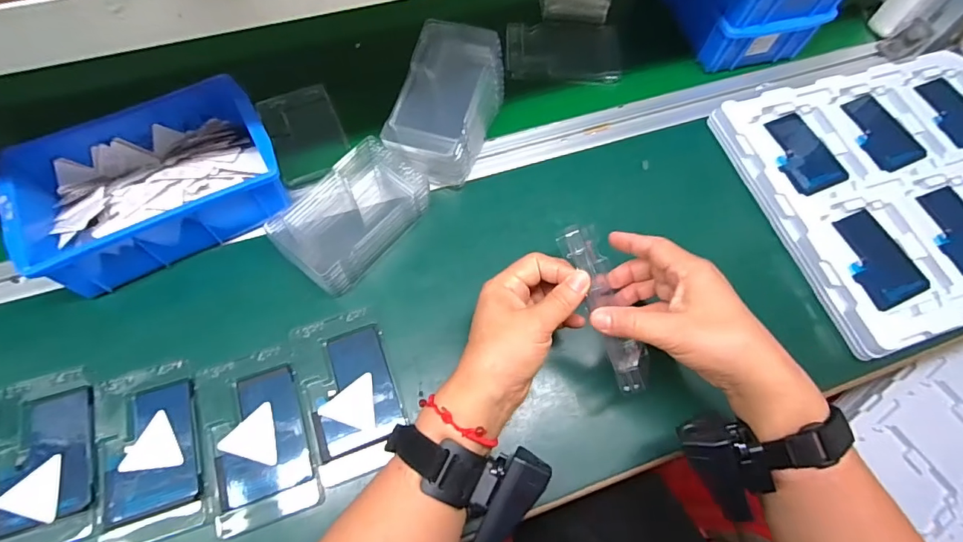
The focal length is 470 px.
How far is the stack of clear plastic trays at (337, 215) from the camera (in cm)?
42.4
